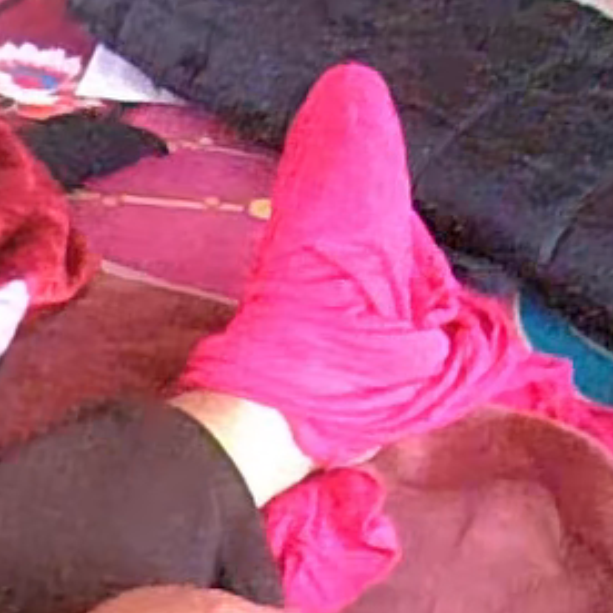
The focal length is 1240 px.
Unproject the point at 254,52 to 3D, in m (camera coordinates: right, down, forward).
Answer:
(-0.043, -0.208, 1.003)

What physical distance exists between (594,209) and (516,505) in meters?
0.272

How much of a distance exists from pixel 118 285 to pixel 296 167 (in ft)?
0.555

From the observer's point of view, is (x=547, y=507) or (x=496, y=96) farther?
(x=496, y=96)

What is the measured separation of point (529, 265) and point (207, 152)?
291 millimetres

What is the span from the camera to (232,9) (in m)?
1.023

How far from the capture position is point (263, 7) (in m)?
1.015

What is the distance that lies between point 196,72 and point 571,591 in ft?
1.866

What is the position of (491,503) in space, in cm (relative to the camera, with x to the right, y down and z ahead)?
(9.9, 10.4, 66.3)

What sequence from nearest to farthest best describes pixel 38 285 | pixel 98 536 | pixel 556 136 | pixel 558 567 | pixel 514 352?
pixel 98 536 → pixel 558 567 → pixel 38 285 → pixel 514 352 → pixel 556 136

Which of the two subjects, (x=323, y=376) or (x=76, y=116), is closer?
(x=323, y=376)

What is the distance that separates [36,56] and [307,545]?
0.605m

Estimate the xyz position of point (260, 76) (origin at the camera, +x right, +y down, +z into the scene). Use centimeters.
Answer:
(-3.7, -18.7, 99.9)

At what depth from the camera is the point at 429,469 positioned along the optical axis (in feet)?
2.247

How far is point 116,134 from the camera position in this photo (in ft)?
3.270

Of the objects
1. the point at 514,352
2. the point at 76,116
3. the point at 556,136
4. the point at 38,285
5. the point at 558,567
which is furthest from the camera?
the point at 76,116

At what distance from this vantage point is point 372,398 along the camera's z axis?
65.9 cm

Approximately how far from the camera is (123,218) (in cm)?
92.2

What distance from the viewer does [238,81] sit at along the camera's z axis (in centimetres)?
100.5

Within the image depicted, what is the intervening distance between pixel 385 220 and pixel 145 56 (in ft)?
1.454

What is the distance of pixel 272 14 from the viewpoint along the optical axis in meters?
1.008

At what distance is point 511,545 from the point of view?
641 mm

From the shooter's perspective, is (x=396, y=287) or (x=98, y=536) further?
(x=396, y=287)
